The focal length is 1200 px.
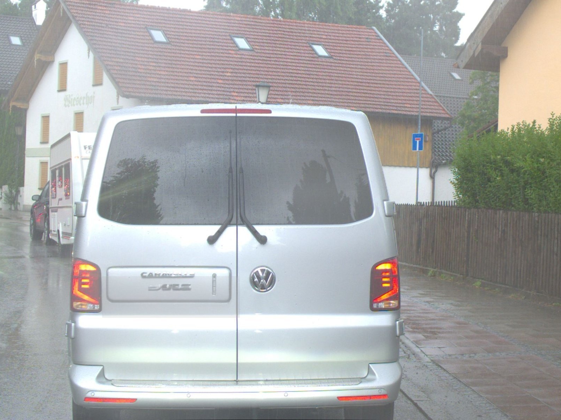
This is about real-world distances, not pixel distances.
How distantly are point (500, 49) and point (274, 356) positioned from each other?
1755 cm

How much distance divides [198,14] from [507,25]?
3197 cm

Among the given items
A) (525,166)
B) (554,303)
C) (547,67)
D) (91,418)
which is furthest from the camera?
(547,67)

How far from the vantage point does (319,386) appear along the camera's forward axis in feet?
20.6

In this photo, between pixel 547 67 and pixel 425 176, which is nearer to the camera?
pixel 547 67

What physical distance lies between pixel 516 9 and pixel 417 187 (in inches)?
1173

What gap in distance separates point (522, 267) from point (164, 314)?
10176 mm

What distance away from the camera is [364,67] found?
53.4 meters

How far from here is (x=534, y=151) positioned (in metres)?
15.8

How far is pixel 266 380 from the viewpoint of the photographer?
6192mm

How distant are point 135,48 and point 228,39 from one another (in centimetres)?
481

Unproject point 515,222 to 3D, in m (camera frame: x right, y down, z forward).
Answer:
(3.14, 0.17, 16.07)

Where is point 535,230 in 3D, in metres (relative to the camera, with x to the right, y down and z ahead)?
(3.25, 0.26, 15.37)

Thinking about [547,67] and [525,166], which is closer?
[525,166]

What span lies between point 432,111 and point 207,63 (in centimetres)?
992

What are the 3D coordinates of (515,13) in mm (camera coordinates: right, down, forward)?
(4371, -3629, 22341)

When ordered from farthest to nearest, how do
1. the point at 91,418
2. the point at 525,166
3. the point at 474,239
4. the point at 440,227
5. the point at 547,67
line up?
the point at 547,67 → the point at 440,227 → the point at 474,239 → the point at 525,166 → the point at 91,418

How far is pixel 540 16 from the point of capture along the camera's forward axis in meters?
22.4

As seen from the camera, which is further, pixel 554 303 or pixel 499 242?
pixel 499 242

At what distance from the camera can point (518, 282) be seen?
15898 millimetres

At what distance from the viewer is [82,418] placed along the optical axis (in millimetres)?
6164

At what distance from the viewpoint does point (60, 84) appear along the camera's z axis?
5452cm

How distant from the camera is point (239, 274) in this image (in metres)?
6.27
